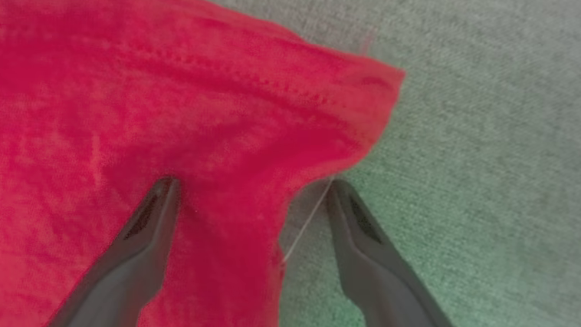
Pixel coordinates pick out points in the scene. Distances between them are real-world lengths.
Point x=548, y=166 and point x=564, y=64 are 3.2 centimetres apart.
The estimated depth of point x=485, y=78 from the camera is 12.0 centimetres.
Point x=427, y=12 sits 11.7 centimetres from the camera.
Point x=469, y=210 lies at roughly 12.2 centimetres from the camera.
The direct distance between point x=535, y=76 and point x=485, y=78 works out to 1.6 centimetres.
